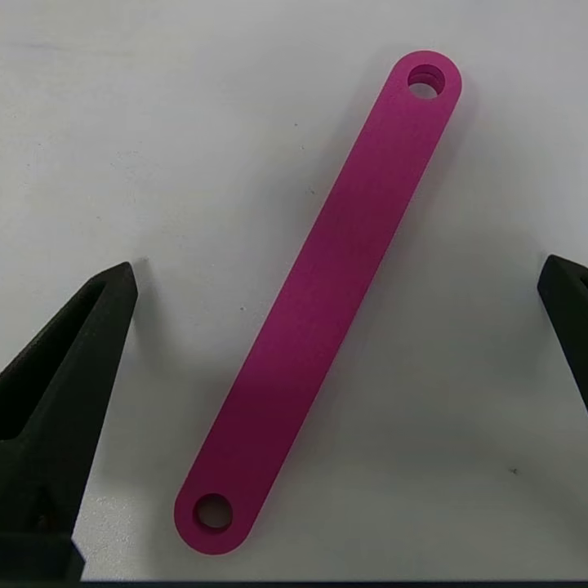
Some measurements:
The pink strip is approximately 1.8 centimetres in width.
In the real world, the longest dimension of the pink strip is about 12.8 centimetres.
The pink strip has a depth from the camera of 12.0 centimetres.
